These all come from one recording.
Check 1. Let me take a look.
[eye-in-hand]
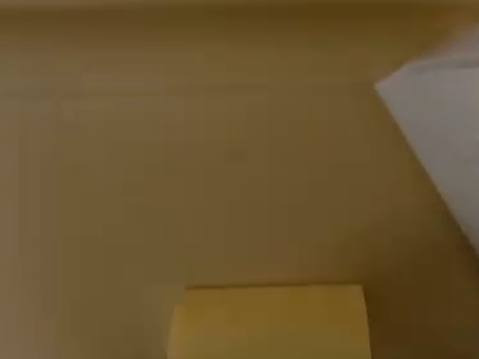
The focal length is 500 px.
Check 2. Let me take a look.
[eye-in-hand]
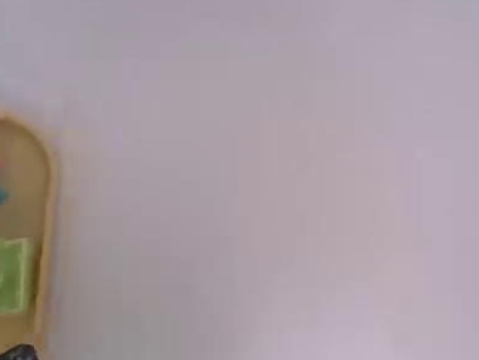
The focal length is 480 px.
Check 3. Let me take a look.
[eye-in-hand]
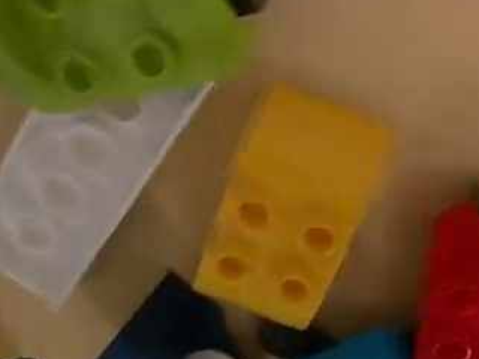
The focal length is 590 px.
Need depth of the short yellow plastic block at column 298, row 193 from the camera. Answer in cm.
13.5
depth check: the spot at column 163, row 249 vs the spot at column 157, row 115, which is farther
spot at column 163, row 249
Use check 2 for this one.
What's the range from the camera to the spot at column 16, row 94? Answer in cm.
26.3
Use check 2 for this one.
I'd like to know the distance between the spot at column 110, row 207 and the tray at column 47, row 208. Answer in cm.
3.0
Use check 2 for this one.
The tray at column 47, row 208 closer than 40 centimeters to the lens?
yes
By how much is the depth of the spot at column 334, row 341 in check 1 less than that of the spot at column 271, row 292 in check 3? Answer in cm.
7.0
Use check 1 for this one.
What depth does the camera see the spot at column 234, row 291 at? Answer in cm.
8.8
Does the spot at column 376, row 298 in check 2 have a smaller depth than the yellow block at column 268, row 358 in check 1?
no
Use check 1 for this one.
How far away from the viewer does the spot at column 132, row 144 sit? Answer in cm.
8.4
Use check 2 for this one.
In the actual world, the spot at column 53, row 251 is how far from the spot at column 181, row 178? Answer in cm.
7.5
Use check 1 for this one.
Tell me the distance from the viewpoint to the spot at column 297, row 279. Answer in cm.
8.6
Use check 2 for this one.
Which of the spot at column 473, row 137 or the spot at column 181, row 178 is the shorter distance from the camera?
spot at column 181, row 178
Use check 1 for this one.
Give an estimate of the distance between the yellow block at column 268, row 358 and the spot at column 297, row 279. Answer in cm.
1.5
